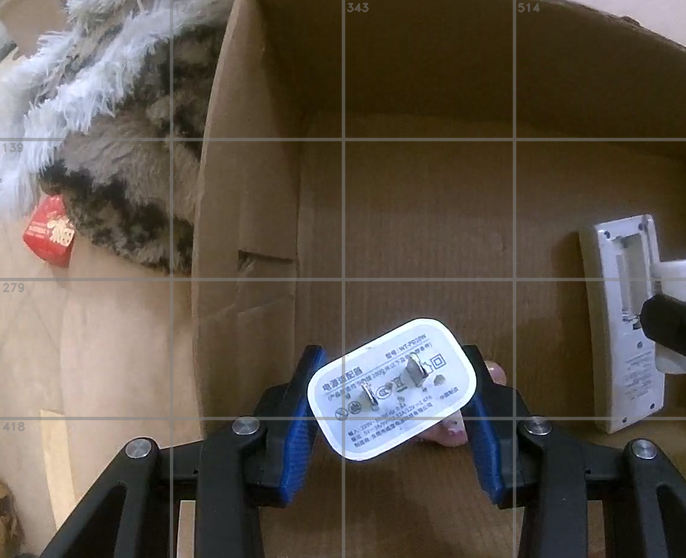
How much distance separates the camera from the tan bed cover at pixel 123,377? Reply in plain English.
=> 7.8 in or so.
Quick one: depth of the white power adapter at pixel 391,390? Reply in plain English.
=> Depth: 3.5 in.
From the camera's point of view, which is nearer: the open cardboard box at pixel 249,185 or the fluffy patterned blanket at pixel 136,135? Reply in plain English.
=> The open cardboard box, I think.
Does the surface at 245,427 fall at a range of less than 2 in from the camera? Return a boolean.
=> False
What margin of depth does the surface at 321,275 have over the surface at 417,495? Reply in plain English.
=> Just about 1.8 in.
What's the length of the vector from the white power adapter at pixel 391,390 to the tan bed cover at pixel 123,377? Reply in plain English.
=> approx 7.4 in
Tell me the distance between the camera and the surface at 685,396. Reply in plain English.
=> Depth: 6.4 in.
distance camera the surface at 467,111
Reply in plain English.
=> Roughly 6.5 in from the viewpoint.
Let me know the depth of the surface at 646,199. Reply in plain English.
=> Approximately 6.6 in.
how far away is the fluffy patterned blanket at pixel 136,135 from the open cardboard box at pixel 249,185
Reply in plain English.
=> 4.0 in
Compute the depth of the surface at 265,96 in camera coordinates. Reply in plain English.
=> Approximately 4.5 in.
